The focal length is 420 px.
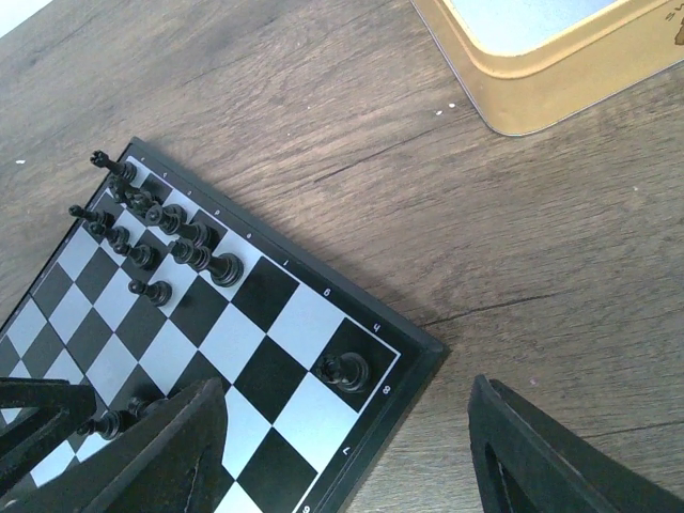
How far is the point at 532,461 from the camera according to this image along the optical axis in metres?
0.069

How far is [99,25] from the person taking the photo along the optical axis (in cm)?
43.6

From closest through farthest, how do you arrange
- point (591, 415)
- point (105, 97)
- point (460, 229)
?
point (591, 415) → point (460, 229) → point (105, 97)

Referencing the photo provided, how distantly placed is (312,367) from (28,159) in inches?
15.36

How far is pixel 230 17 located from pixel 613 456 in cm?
38.9

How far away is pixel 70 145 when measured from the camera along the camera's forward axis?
0.385 meters

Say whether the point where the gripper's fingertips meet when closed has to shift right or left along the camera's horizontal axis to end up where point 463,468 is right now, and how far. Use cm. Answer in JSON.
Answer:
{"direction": "right", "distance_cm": 5.1}

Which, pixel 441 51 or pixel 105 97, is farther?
pixel 105 97

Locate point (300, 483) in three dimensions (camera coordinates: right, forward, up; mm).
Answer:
(-18, 187, -102)

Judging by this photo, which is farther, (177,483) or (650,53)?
(650,53)

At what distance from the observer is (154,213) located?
0.224 m

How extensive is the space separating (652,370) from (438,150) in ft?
0.462

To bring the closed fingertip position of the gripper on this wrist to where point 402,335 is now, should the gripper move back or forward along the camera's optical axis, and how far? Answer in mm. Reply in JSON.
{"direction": "forward", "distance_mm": 94}

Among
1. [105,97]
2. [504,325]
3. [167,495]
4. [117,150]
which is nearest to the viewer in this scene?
[167,495]

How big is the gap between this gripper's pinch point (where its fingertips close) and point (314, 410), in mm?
107

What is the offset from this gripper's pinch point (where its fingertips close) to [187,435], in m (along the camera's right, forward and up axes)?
(-0.030, -0.018, 0.001)

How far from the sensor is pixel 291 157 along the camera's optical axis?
0.887 ft

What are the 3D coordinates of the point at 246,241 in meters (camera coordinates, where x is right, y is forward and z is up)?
(-0.054, 0.242, 0.009)

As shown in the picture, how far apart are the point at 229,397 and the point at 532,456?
6.90 inches

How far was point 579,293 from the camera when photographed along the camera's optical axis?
7.08 inches

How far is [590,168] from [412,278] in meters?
0.098

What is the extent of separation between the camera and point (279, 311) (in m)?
0.218

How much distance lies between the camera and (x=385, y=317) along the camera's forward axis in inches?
7.68

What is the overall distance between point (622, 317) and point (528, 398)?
51 millimetres

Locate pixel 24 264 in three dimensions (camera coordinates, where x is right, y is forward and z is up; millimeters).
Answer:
(-272, 355, -7)

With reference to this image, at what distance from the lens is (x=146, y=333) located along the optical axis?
25.1 cm

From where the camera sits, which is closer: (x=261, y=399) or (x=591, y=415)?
(x=591, y=415)
